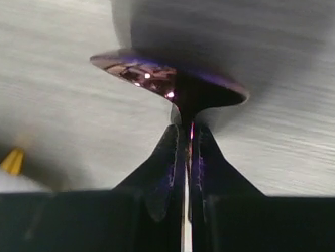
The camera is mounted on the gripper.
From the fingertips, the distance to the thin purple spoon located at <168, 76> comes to 3.9 cm.
